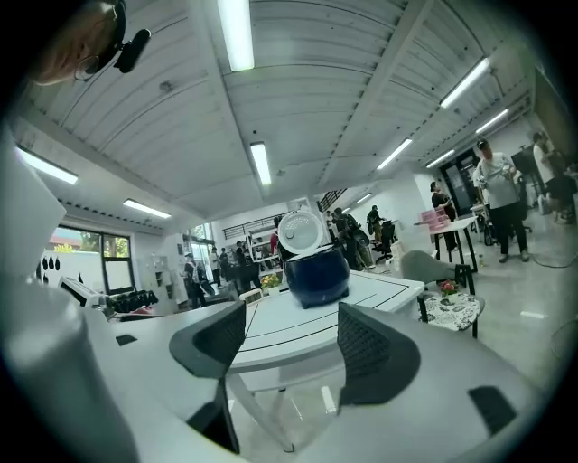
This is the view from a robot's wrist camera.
Operator: closest to cam between point (377, 289) and point (238, 231)? Format: JSON
Robot: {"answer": "point (377, 289)"}
Operator: Could you figure out which of point (172, 202) and point (330, 309) is farther away? Format: JSON
Robot: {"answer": "point (172, 202)"}
Operator: How far does point (168, 249) lie from the point of view of this shot? I need it in m. Format: JSON
Robot: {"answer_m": 3.59}
Operator: Looking at this photo, what's the depth of point (352, 166)? I need it in m. Format: JSON
Robot: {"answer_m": 3.55}
Operator: i need the depth for point (320, 337)
I need it in m. Format: JSON
Robot: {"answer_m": 0.32}
Operator: How distant is point (238, 231) from point (330, 309)? I need it in m. Format: JSON
Robot: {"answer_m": 4.05}
